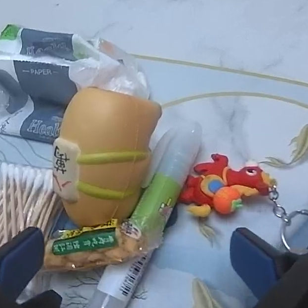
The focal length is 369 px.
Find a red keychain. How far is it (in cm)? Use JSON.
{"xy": [225, 190], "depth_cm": 19.4}
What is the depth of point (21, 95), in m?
0.24
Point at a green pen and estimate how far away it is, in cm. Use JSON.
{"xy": [146, 219], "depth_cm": 18.0}
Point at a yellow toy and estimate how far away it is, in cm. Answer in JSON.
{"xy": [107, 170], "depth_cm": 16.9}
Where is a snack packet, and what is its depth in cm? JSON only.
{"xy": [92, 247], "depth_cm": 16.6}
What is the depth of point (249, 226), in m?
0.20
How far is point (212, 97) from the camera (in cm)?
25.6
